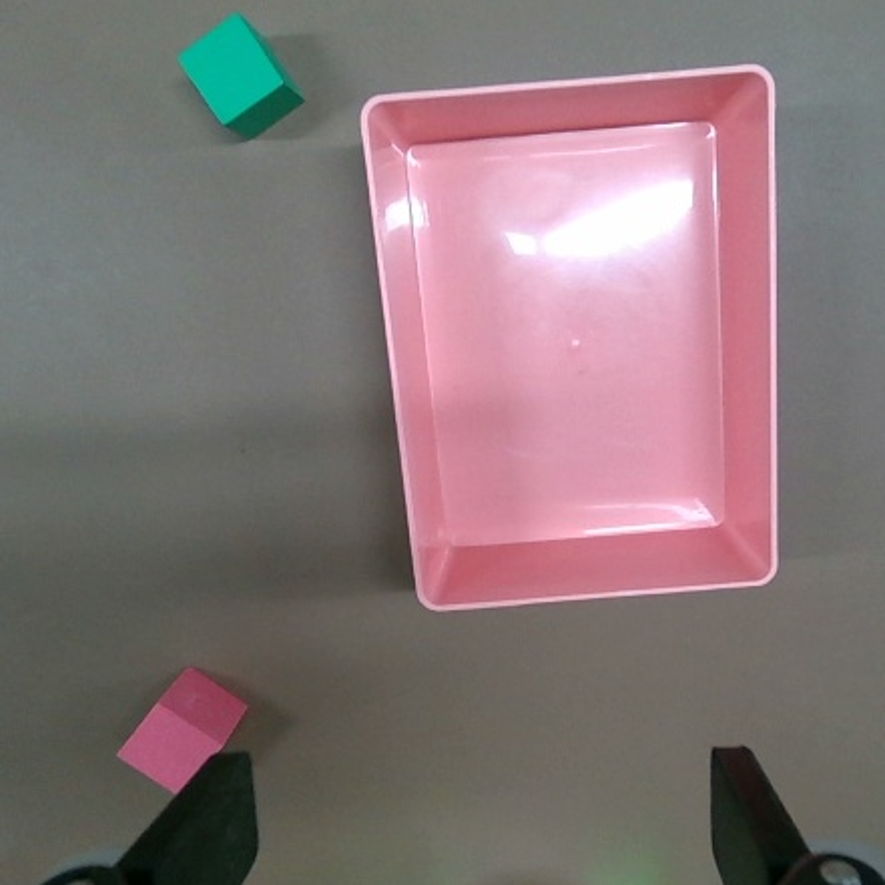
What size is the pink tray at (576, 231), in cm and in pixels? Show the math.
Actual size ≈ 32.0 cm
Edge pixels: (565, 83), (607, 595)
Size in pixels = √((607 - 565)² + (595 - 83)²) = 514 px
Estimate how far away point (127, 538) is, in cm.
60.7
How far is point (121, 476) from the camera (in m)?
0.595
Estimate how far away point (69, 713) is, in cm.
64.4
